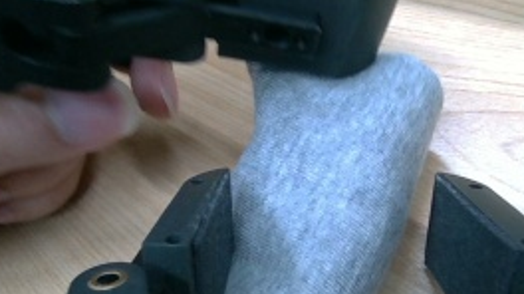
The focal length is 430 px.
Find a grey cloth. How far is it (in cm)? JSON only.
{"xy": [328, 167], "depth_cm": 9.0}
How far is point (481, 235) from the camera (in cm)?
7.2
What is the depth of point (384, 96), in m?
0.103
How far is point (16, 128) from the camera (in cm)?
10.2
